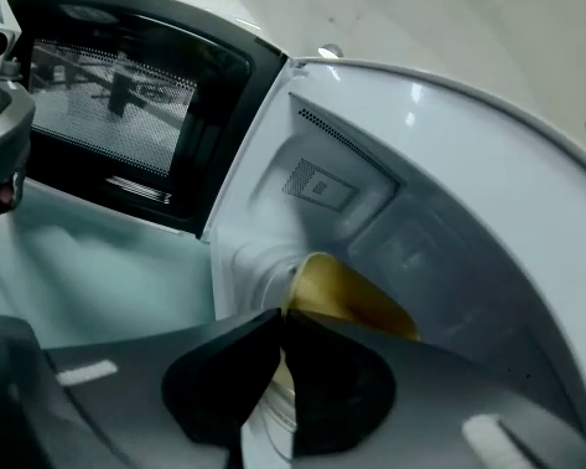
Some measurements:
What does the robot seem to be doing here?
Putting in or taking out a yellow object

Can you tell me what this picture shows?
A close-up view from a gripper with dark fingertips reaching into an open white microwave, where there is a smooth yellow object.

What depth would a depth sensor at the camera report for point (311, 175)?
24.2 centimeters.

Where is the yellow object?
Inside the open microwave, by the gripper's tips

